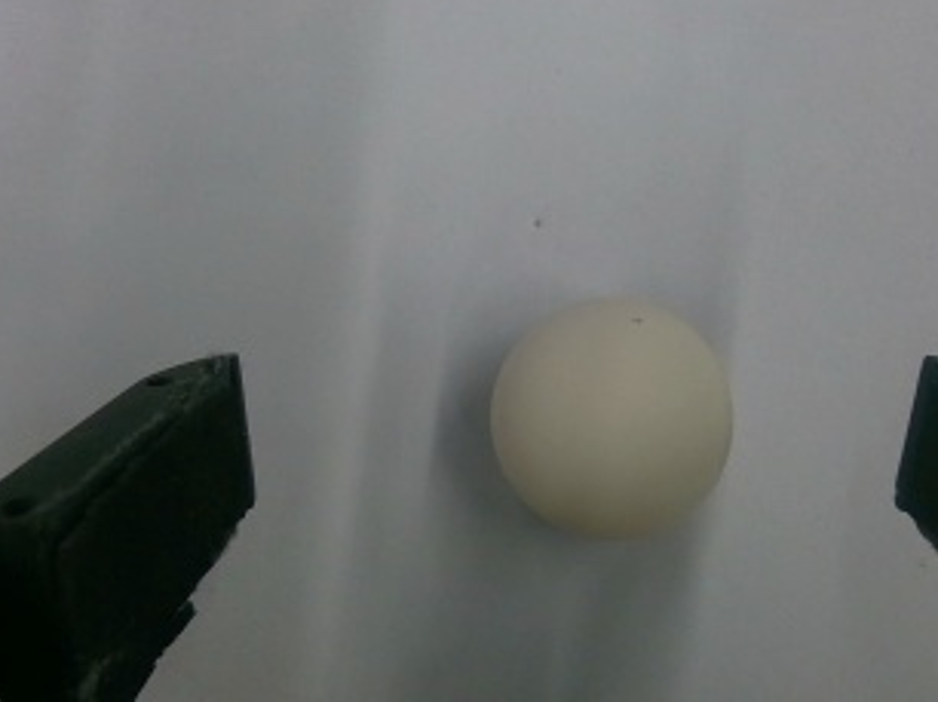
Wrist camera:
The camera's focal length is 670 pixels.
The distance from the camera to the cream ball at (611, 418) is 99 millimeters.
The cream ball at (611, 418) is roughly 39 millimeters across.
